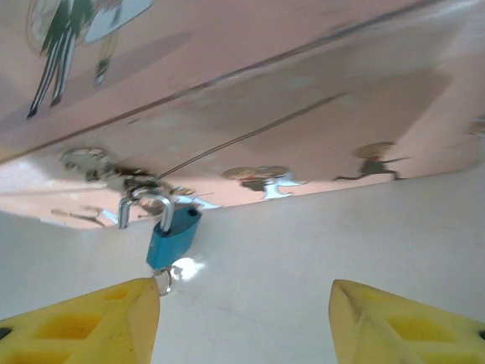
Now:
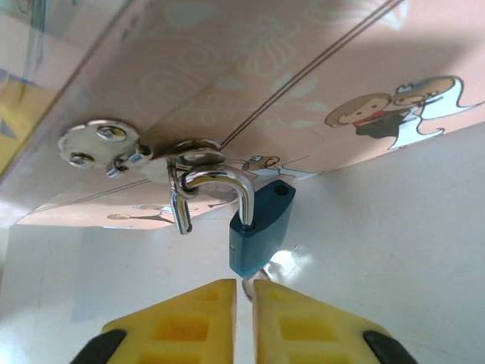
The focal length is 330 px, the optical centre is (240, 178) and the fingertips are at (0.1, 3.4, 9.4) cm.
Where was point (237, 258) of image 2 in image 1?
[153, 255]
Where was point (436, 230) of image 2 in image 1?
[280, 252]
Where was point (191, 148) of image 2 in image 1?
[142, 174]
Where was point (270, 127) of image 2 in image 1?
[191, 172]
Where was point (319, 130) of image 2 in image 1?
[219, 179]
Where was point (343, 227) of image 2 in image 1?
[228, 244]
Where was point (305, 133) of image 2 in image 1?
[211, 179]
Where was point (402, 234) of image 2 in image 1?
[261, 253]
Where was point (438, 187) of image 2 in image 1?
[287, 226]
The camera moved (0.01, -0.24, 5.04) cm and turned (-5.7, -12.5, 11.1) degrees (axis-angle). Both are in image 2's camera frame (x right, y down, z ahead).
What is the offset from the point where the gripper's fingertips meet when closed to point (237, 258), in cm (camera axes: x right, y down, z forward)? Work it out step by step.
Same point in image 1: (153, 255)
Lens distortion: small
Without the rotation = (153, 255) rotated by (5.7, 12.5, -11.1) degrees = (240, 227)
Disparity in y = 227 - 258 = -31 px
Pixels from centre = 227 - 178 = 49 px
Depth = (focal length * move down - pixels from centre * move ahead) / disparity = (330 * (-0.24) - 49 * 5.04) / (-31) = (-79.2 - 246.96) / (-31) = -326.16 / (-31) = 10.5 cm
Right of the camera = (x - centre x) * depth / focal length = (237 - 240) * 10.5 / 330 = -0.1 cm
Down from the camera = (y - centre y) * depth / focal length = (258 - 178) * 10.5 / 330 = 2.5 cm
From the fingertips = (right, down, depth) - fingertips = (-0.1, 2.5, 10.5) - (0.1, 3.4, 9.4) = (-0.2, -0.9, 1.1) cm
Would closing now pinch that exact spot? maybe
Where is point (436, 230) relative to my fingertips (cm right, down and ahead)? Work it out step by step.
Same point in image 1: (280, 252)
Lens distortion: small
Without the rotation = (280, 252) rotated by (5.7, 12.5, -11.1) degrees = (366, 205)
Disparity in x = 366 - 436 = -70 px
Pixels from centre = 366 - 240 = 126 px
Depth = (focal length * move right - pixels from centre * move ahead) / disparity = (330 * 0.01 - 126 * 5.04) / (-70) = (3.3 - 635.04) / (-70) = -631.74 / (-70) = 9.0 cm
Right of the camera = (x - centre x) * depth / focal length = (436 - 240) * 9.0 / 330 = 5.3 cm
Down from the camera = (y - centre y) * depth / focal length = (230 - 178) * 9.0 / 330 = 1.4 cm
From the fingertips = (right, down, depth) - fingertips = (5.3, 1.4, 9.0) - (0.1, 3.4, 9.4) = (5.2, -2.0, -0.4) cm
Would closing now pinch that exact spot? no
